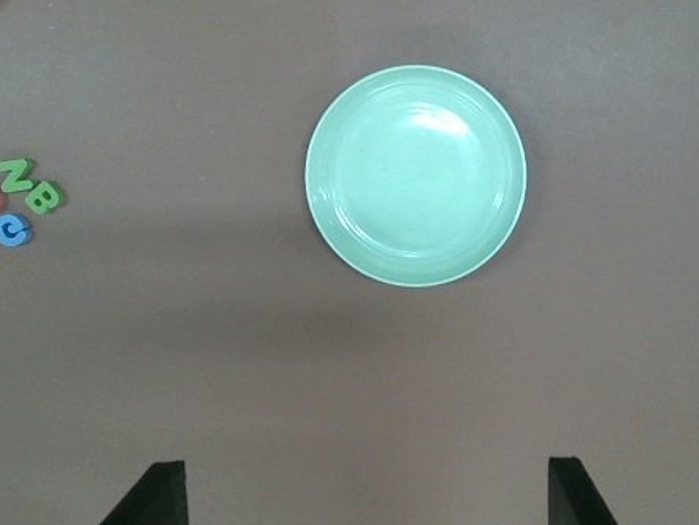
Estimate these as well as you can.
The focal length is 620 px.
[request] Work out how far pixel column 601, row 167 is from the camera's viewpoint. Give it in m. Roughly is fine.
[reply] Around 0.54 m.
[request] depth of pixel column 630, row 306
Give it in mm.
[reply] Around 563 mm.
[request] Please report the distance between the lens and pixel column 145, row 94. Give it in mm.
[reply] Around 587 mm.
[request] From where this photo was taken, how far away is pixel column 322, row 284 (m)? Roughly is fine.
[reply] Around 0.60 m.
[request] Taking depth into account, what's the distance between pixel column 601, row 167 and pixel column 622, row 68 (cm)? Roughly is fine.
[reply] Around 9 cm.
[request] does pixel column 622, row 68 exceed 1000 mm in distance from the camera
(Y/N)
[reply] N.
